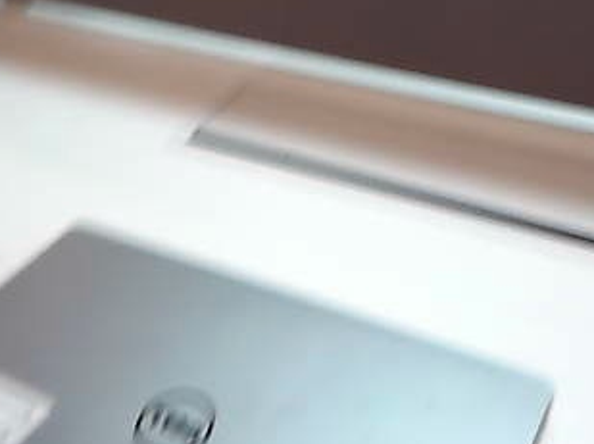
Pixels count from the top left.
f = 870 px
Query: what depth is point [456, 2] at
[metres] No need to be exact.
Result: Its depth is about 0.65 metres.
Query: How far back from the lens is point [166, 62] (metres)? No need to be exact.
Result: Maybe 0.81 metres.
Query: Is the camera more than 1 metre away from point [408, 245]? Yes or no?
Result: No
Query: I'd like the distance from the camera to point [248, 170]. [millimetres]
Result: 662 millimetres or so.
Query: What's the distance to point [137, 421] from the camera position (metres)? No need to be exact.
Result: Roughly 0.45 metres.
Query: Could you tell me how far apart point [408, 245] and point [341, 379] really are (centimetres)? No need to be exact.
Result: Best guess: 14 centimetres.
